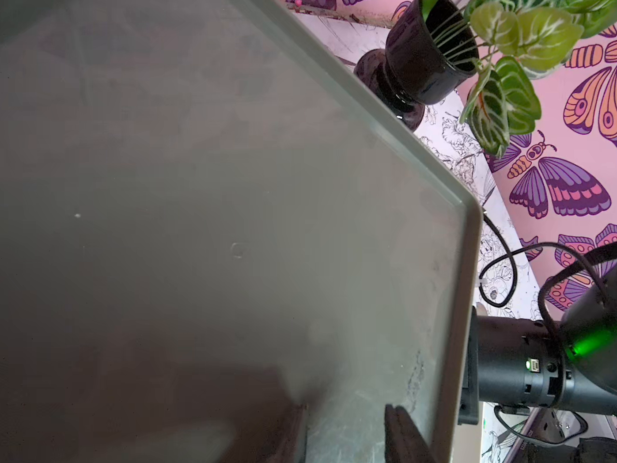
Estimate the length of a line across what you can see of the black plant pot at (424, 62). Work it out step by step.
Physical size ≈ 8.7 cm
Opposite edges: (392, 27), (455, 89)
Apparent size = √((455 - 392)² + (89 - 27)²) = 88 px
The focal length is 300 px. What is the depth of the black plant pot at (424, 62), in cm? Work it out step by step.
Depth = focal length · physical size / apparent size = 300 · 8.7 / 88 = 29.7 cm
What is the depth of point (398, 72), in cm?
31.4
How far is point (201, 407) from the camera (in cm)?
8.6
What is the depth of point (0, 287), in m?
0.071
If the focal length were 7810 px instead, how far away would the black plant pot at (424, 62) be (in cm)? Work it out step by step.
Depth = focal length · physical size / apparent size = 7810 · 8.7 / 88 = 772.1 cm
